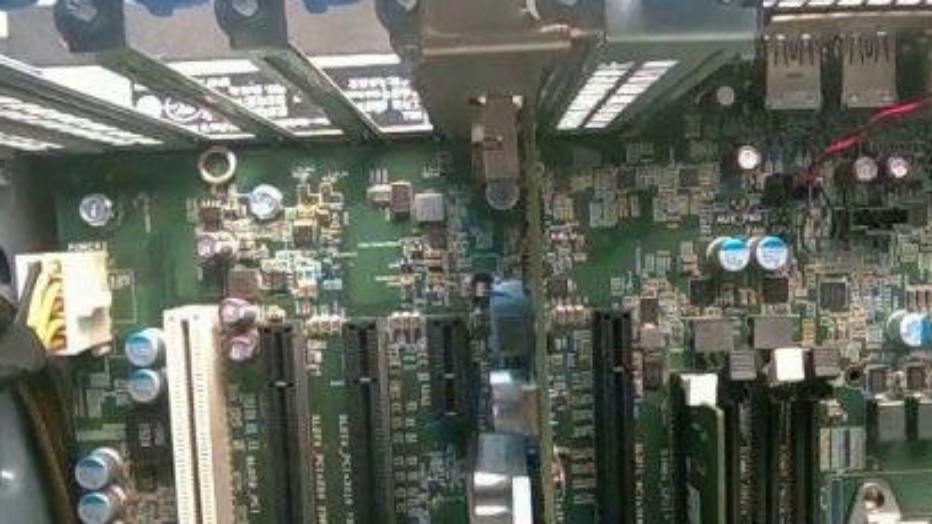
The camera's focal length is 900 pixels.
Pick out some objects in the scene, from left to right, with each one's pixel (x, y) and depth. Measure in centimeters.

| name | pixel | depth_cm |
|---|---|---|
| silver capacitor | [99, 468] | 22.0 |
| silver capacitor | [146, 386] | 21.7 |

